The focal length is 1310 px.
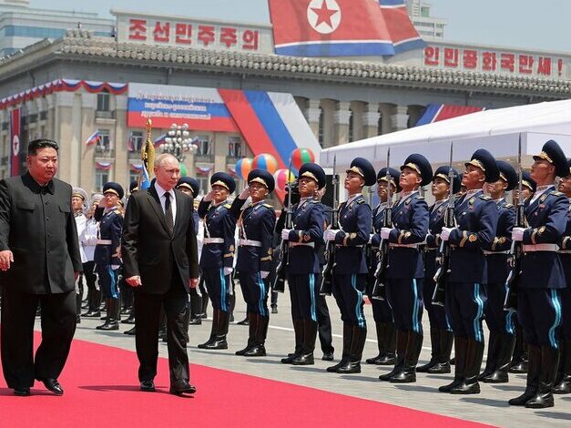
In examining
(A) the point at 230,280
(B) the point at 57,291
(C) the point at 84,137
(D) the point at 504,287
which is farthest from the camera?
(C) the point at 84,137

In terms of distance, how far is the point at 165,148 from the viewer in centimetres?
5132

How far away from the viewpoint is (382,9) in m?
68.5

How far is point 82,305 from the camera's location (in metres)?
22.8

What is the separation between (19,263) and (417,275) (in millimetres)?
3879

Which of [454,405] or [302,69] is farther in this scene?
[302,69]

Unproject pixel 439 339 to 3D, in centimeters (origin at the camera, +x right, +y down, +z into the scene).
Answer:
(151, 123, 1283)

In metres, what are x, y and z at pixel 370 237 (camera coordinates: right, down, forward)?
(0.82, 0.23, 12.74)

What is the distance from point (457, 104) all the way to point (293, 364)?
60.6 meters

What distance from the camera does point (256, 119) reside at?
6717 centimetres

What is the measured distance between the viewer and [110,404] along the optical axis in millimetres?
9392

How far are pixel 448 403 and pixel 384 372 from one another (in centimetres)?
241

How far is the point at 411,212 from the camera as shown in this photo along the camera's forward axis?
11897 mm

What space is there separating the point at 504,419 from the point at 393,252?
2.90 meters

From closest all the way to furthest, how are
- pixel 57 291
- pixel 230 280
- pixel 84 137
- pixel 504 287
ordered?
pixel 57 291, pixel 504 287, pixel 230 280, pixel 84 137

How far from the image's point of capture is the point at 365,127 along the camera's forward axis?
72.6 metres

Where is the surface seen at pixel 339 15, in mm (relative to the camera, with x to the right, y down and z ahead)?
(2750, -10187, 66974)

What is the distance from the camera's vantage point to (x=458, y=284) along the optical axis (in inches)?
447

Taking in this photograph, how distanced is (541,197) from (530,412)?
177 centimetres

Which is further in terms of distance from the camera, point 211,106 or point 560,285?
point 211,106

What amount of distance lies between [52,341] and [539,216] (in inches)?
156

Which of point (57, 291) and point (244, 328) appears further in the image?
point (244, 328)

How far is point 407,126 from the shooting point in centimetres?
7315
